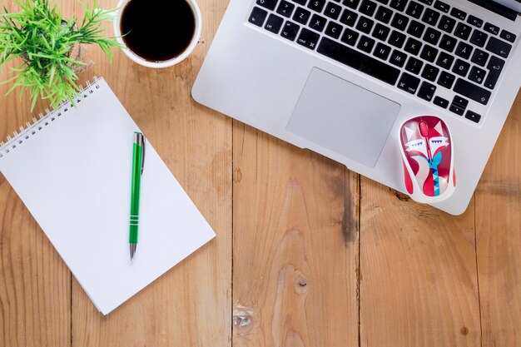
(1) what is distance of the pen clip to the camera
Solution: 85.4 centimeters.
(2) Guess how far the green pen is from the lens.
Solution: 84.9 centimeters.
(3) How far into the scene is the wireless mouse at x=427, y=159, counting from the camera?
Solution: 83.8 centimeters.
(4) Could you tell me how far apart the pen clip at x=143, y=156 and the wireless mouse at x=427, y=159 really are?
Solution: 30.9 centimeters.
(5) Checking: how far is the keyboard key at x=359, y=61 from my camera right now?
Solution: 83.8 centimeters.
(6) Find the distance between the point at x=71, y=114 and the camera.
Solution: 84.9 centimeters.
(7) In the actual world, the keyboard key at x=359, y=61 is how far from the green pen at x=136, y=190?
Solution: 27.9 centimeters.
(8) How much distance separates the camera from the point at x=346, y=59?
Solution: 83.8 centimeters.
